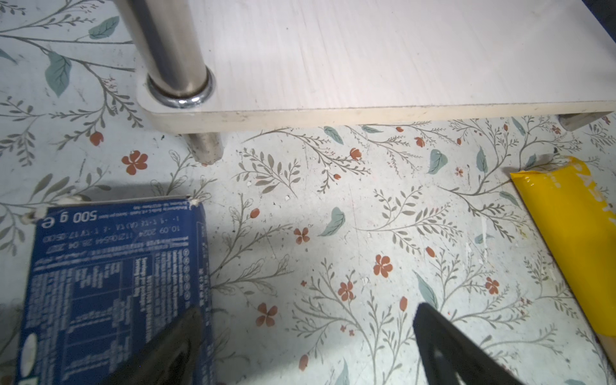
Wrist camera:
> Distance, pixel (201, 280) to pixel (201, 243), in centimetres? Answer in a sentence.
The segment joining pixel (201, 280) and pixel (201, 243) has a length of 1.8 cm.
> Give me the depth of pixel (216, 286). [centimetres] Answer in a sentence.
Looking through the camera, pixel (216, 286) is about 13.9 cm away.
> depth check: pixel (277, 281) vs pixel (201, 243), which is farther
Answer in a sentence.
Between pixel (277, 281) and pixel (201, 243), the object deeper in the scene is pixel (277, 281).
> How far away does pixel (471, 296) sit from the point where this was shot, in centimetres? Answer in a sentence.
The z-distance from the camera to pixel (471, 296) is 17.9 cm.
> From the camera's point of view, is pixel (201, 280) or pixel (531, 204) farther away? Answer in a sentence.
Given pixel (531, 204) and pixel (201, 280), the farther one from the lens is pixel (531, 204).
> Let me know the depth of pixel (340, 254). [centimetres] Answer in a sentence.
Pixel (340, 254) appears at a camera distance of 16.5 cm.
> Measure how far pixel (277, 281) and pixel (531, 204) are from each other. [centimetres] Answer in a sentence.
A string stretched from pixel (277, 281) to pixel (531, 204) would measure 26.4 cm.
